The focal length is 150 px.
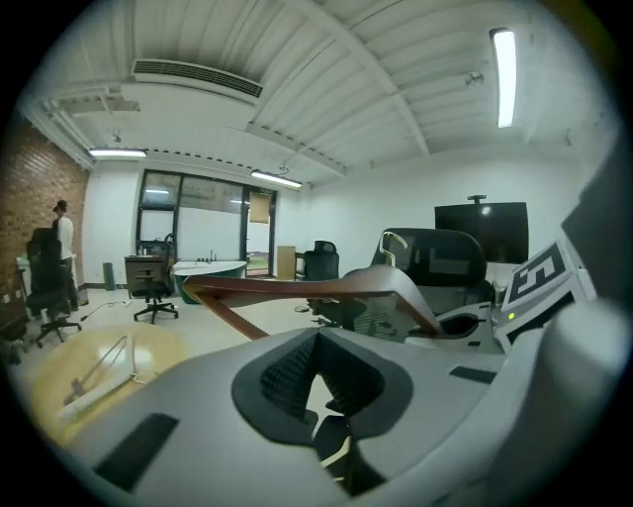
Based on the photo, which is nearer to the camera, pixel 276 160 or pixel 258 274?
pixel 276 160

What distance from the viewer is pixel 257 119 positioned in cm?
245.1

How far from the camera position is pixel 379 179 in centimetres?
398.2

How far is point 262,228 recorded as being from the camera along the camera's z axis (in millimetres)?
6033

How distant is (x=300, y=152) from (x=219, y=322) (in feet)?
14.163

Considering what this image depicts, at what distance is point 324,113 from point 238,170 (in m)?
3.685

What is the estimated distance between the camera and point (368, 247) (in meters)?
4.234

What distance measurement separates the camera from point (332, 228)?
5.317 metres

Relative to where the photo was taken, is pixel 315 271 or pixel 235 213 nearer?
pixel 315 271

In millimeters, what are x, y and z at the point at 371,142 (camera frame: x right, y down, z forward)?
(1302, -2657, 3154)

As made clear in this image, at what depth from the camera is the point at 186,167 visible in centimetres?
375.4

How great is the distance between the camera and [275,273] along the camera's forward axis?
636.1cm

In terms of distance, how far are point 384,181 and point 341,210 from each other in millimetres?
1684

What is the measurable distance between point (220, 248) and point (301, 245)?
3.322 metres

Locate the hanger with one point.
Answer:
(298, 290)

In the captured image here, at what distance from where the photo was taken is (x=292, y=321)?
2.817 meters

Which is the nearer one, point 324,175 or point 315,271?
point 315,271

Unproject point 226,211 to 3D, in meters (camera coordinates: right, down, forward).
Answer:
(-3.401, -1.422, 5.021)
